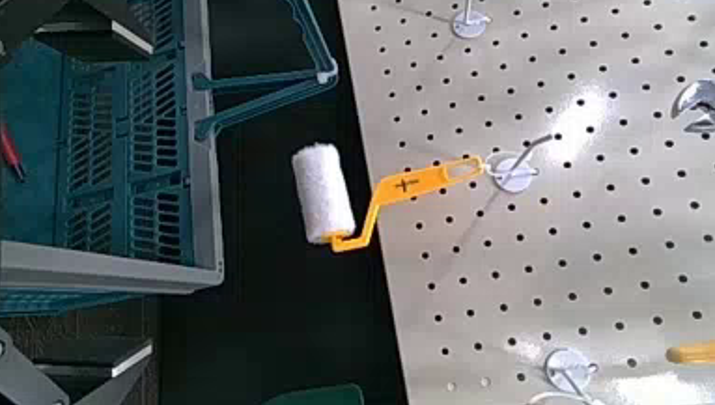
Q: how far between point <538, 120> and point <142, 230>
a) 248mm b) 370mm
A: b
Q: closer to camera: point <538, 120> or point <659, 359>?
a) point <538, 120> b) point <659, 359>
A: b
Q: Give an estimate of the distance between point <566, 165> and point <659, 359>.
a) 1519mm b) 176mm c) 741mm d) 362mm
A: b
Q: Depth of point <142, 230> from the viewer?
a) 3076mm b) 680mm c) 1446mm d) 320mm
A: d
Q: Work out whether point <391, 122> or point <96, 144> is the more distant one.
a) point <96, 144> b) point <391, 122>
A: b
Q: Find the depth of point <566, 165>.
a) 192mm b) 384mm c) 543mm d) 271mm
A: b
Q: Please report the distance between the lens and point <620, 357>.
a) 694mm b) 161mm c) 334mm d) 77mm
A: c
